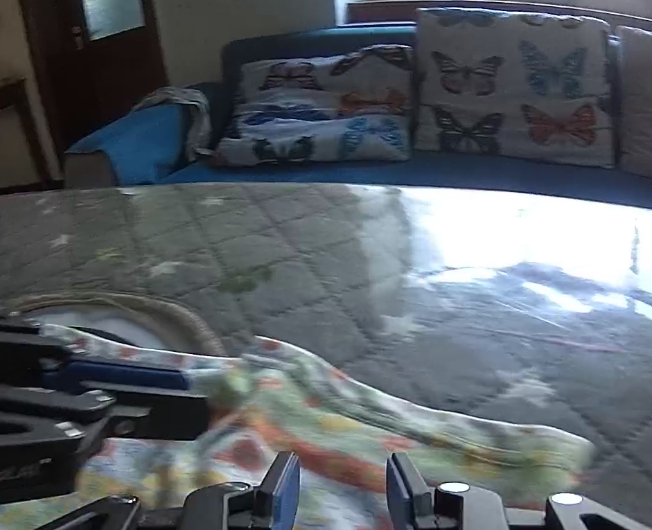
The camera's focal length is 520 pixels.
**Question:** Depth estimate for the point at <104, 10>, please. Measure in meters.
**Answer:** ~2.390 meters

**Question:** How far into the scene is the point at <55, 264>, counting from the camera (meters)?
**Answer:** ~0.401 meters

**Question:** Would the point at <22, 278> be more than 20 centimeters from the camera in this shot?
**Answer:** yep

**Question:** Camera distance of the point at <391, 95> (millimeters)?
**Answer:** ~1609 millimeters

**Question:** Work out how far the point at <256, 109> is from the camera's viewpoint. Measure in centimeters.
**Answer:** ~169.7 centimeters

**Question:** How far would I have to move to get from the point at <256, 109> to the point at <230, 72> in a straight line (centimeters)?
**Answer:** ~28.5 centimeters

